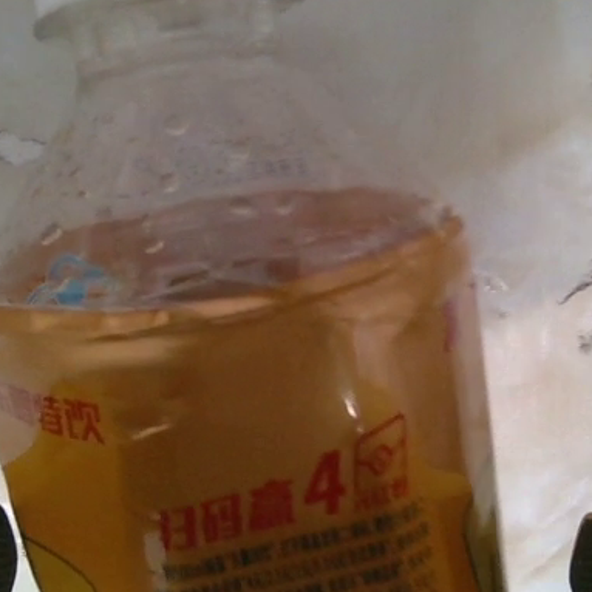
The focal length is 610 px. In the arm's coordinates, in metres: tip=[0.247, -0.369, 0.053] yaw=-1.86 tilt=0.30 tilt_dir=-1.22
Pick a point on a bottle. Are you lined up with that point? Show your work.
Bottle: pixel (252, 450)
Spot straight below the gripper: (293, 537)
Offset right in the picture ~ -0.011 m
Offset up in the picture ~ 0.031 m
Picture right, in the arm's axes = (cos(yaw), sin(yaw)) = (cos(-1.86), sin(-1.86)) = (-0.285, -0.958)
Picture up, in the arm's axes = (-sin(yaw), cos(yaw)) = (0.958, -0.285)
Move = offset right * picture right + offset up * picture up = -0.011 * (-0.285, -0.958) + 0.031 * (0.958, -0.285) = (0.033, 0.002) m
Target = tip + move = (0.247, -0.369) + (0.033, 0.002) = (0.280, -0.367) m
Distance to move = sqrt(0.033**2 + 0.002**2) = 0.033 m
Lined up (within 0.02 m)? 0.033 >= 0.02, so no
